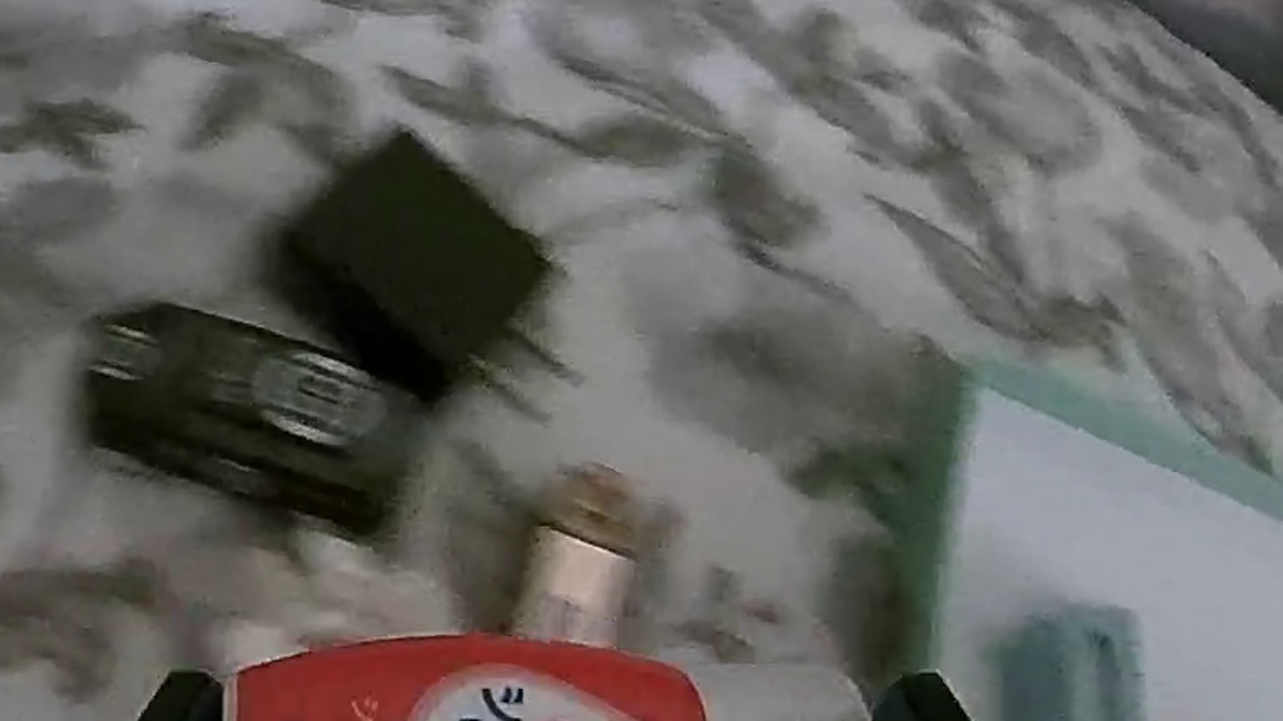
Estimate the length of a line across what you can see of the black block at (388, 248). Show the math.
Physical span ≈ 5.0 cm
Edge pixels: (322, 190), (503, 348)
Apparent span = sqrt((503 - 322)^2 + (348 - 190)^2) = 240 px
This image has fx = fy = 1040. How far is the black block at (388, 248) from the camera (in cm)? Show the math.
Distance from the camera = focal length * physical span / apparent span = 1040 * 5.0 / 240 = 21.7 cm
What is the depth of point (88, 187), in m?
0.224
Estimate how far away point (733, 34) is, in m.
0.297
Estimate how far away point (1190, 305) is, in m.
0.315
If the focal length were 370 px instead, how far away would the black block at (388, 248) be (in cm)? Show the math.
Distance from the camera = focal length * physical span / apparent span = 370 * 5.0 / 240 = 7.7 cm
